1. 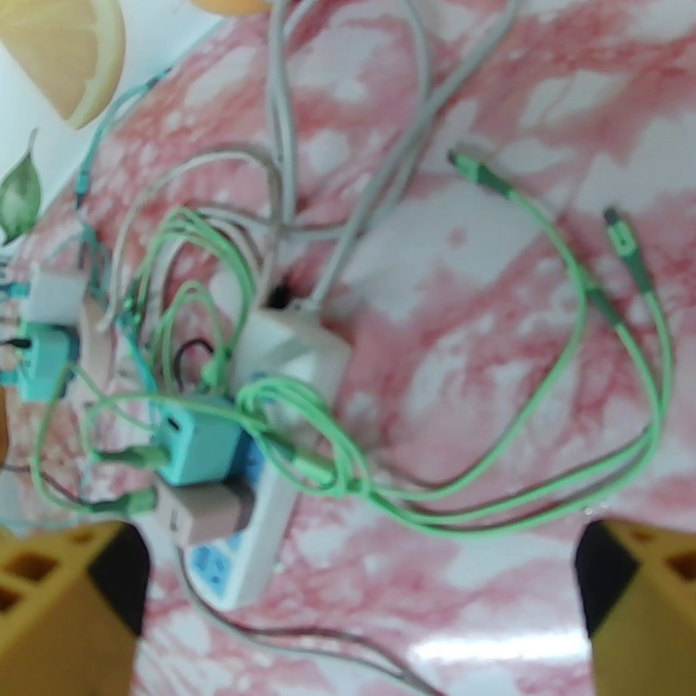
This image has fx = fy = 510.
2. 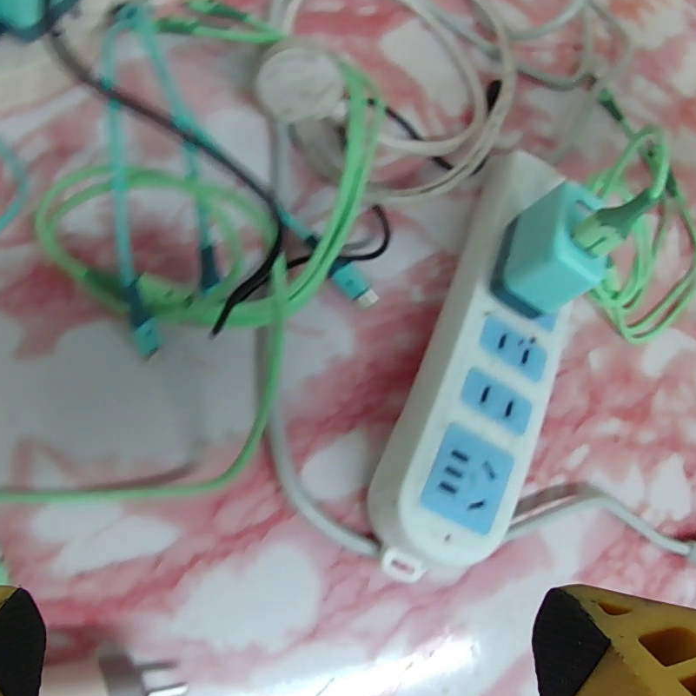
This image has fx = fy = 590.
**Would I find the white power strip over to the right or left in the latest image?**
right

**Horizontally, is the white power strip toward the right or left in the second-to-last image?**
left

